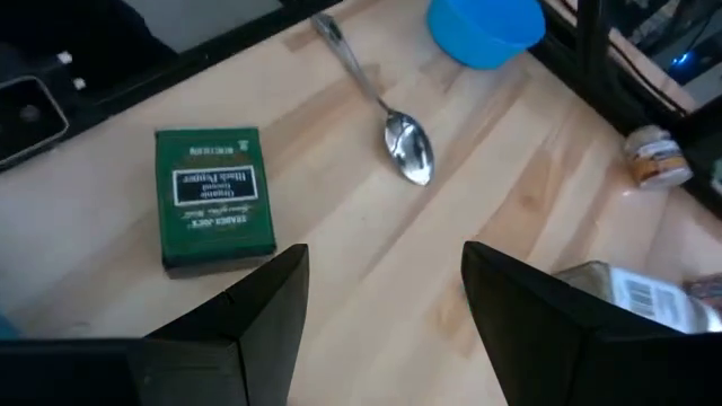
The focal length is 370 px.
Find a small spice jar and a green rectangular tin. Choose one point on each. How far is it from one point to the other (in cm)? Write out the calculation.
Small spice jar: pixel (660, 169), depth ≈ 35.4 cm
Green rectangular tin: pixel (214, 206), depth ≈ 19.9 cm
Offset across the image ≈ 37.2 cm
Depth offset = 35.4 − 19.9 = 15.5 cm
Total distance = √(offset across the image² + depth offset²) = √(37.2² + 15.5²) = 40.3 cm
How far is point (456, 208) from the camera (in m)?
0.290
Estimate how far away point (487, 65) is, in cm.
36.3
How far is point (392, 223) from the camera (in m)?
0.266
